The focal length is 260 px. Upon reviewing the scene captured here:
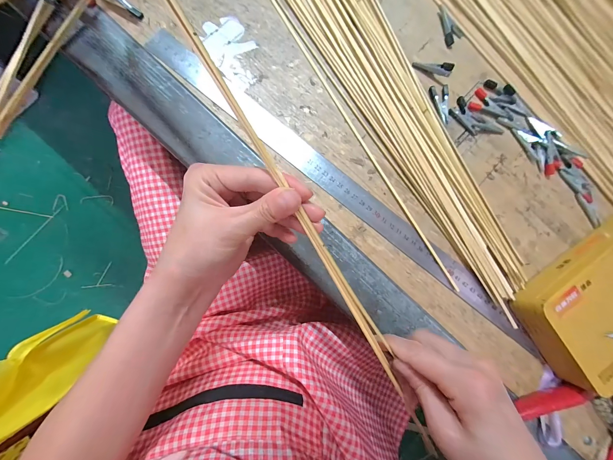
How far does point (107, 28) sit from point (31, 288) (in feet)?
3.082

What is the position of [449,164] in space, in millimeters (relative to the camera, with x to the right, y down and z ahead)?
(156, -72, 283)

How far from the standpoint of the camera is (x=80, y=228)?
86.6 centimetres

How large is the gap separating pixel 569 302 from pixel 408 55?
0.997 ft

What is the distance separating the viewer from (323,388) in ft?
0.921

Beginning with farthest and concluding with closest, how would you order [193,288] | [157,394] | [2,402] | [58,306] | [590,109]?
[58,306] → [590,109] → [2,402] → [157,394] → [193,288]

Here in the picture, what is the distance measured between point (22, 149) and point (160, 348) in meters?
1.167

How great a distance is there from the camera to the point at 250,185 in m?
0.181

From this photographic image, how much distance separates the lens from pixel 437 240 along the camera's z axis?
0.282 metres

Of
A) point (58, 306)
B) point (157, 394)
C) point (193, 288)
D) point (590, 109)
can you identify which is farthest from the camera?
point (58, 306)

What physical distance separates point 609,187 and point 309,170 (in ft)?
1.154

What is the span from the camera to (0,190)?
2.892 feet

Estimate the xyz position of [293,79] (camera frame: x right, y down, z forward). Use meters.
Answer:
(-0.014, -0.165, 0.285)

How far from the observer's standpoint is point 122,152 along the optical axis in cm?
35.3

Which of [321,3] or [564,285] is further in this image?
[321,3]

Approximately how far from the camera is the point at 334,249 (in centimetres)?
26.8

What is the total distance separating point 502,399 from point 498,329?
124 millimetres

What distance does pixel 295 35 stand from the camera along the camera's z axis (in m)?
0.289

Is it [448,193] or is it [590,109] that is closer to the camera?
[448,193]

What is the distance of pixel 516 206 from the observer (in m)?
0.295

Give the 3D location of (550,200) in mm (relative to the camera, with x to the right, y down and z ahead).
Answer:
(279, -34, 296)

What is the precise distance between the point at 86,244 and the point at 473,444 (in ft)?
3.615

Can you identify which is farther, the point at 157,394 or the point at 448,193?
the point at 448,193
